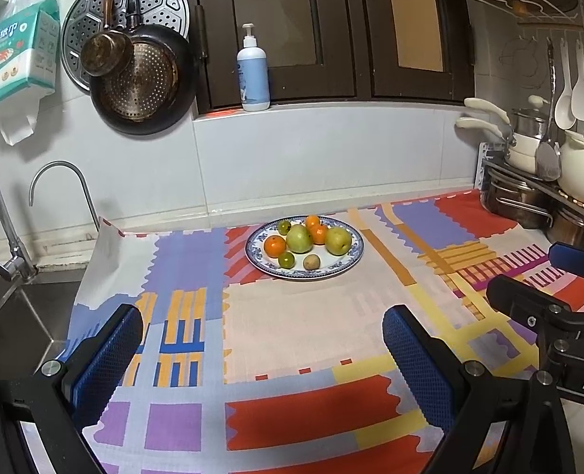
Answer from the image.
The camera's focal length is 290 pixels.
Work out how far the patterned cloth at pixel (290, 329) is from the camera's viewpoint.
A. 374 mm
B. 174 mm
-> A. 374 mm
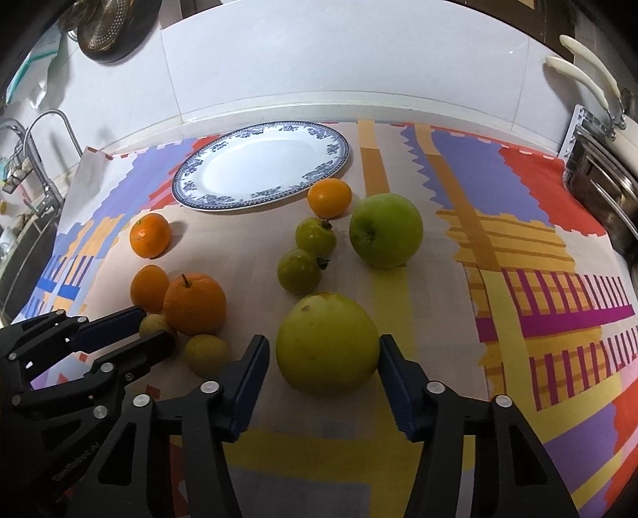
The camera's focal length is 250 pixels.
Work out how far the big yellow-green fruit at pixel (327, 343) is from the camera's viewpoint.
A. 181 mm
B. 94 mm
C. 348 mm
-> B. 94 mm
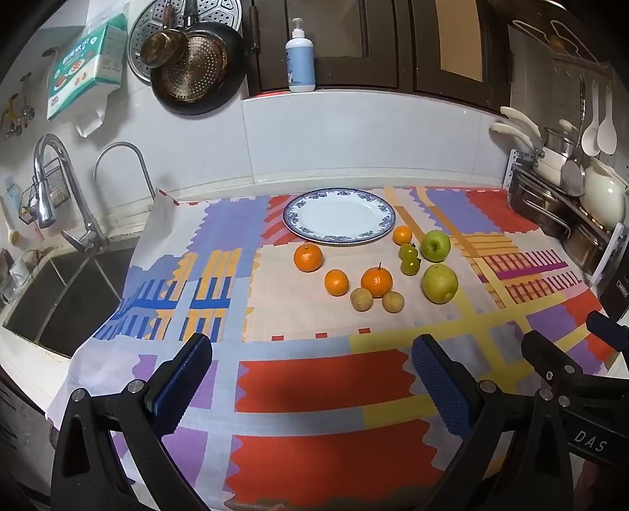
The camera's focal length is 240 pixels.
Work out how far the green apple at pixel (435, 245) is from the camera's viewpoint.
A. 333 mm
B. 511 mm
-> A. 333 mm
